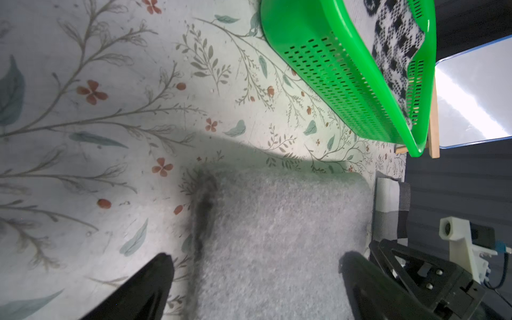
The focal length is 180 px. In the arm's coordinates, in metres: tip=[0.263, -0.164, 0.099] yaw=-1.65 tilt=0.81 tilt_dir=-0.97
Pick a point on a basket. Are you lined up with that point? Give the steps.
Basket: at (310, 31)
Spot straight below the gripper: (221, 237)
Error right in the image ≈ 0.077 m
Error up in the image ≈ 0.157 m
Image right, in the arm's axes = (cos(yaw), sin(yaw)) = (cos(-1.65), sin(-1.65)) = (-0.079, -0.997)
Image up, in the arm's axes = (-sin(yaw), cos(yaw)) = (0.997, -0.079)
Move = error right × image right + error up × image up = 0.077 × (-0.079, -0.997) + 0.157 × (0.997, -0.079) = (0.150, -0.089) m
Goal = tip + move = (0.263, -0.164) + (0.150, -0.089) = (0.413, -0.253) m
Distance to move = √(0.150² + (-0.089)²) = 0.174 m
Lined up (within 0.02 m)? 0.174 ≥ 0.02, so no
